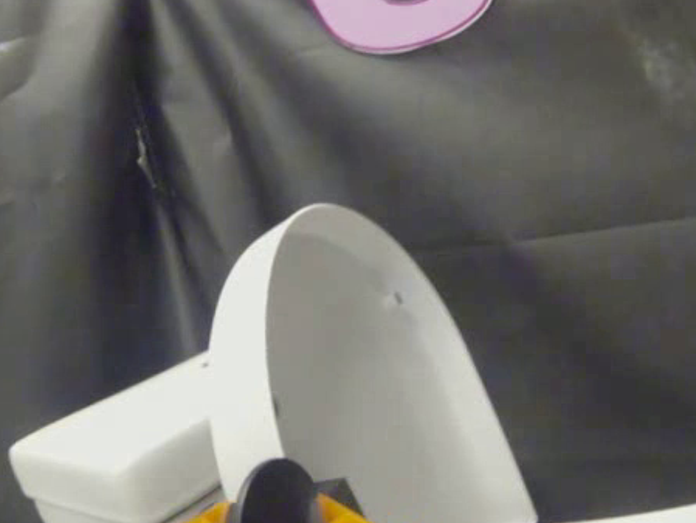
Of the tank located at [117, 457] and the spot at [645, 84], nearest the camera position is the tank located at [117, 457].
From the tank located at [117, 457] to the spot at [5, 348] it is 39.7 cm.
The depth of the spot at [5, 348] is 45.0 cm.
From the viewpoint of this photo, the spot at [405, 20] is 67.5 cm away.
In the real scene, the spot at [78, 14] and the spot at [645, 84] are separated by 79.9 cm, point to point.
